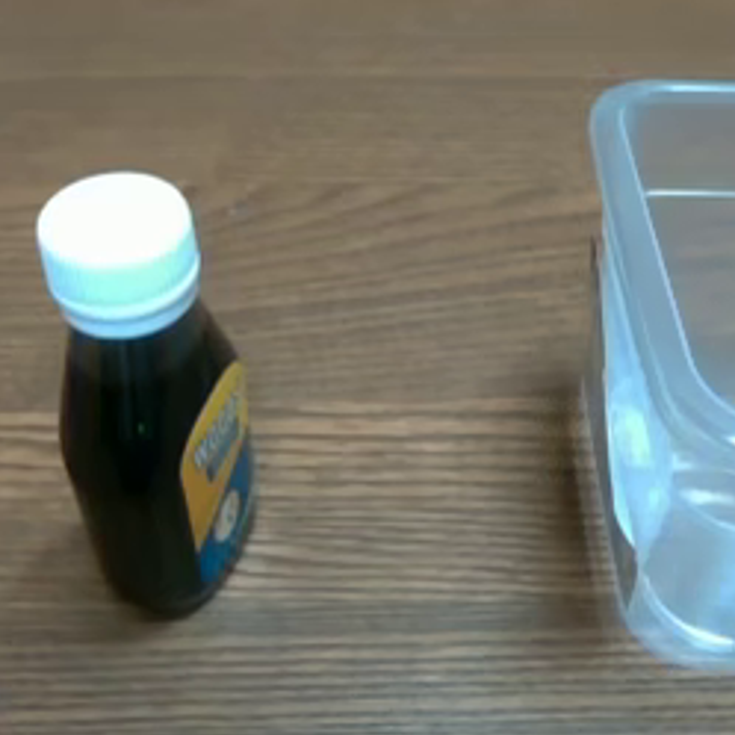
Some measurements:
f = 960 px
**Planning a pinch grasp: is the white cap @ column 119, row 249 narrower than the 5 cm finger gap?
[a] Yes
[b] No**
a

